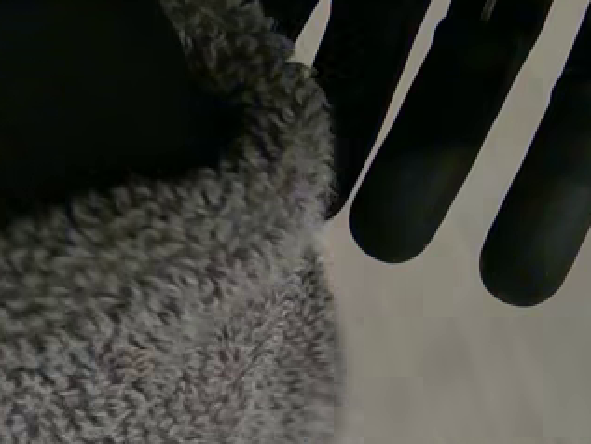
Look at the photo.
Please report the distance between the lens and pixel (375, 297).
About 668 millimeters.
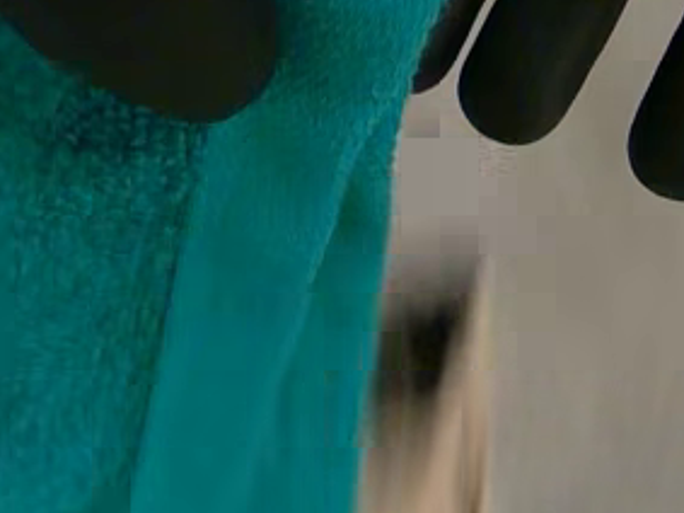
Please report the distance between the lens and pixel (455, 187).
About 625 millimeters.
